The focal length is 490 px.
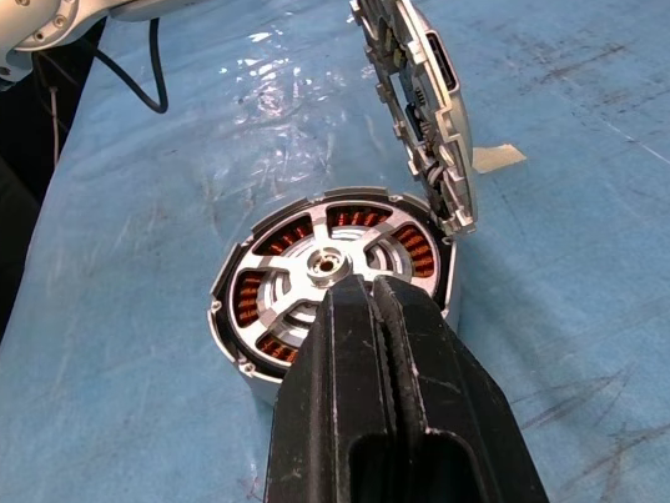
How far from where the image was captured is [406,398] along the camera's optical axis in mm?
67

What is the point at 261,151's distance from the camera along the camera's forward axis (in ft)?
1.090

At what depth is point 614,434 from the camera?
0.153m

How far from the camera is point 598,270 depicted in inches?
7.67

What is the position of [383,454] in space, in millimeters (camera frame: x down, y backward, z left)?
(25, -62, -6)

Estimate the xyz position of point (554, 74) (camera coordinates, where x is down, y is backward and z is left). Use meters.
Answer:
(-0.107, -0.299, -0.133)

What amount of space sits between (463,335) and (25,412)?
20.3 centimetres

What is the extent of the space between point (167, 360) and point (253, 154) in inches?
6.31

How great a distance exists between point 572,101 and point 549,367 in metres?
0.170

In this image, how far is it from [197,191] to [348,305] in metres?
0.260

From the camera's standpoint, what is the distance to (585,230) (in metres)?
0.210

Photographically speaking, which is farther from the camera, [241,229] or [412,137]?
[241,229]

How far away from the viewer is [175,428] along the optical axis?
0.199 m

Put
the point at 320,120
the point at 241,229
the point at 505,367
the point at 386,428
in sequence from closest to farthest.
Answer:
1. the point at 386,428
2. the point at 505,367
3. the point at 241,229
4. the point at 320,120

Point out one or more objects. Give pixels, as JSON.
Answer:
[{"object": "rotor", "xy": [327, 275]}]

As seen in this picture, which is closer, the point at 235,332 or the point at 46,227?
the point at 235,332

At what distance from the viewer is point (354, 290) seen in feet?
0.296

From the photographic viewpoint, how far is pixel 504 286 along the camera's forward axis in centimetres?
20.2
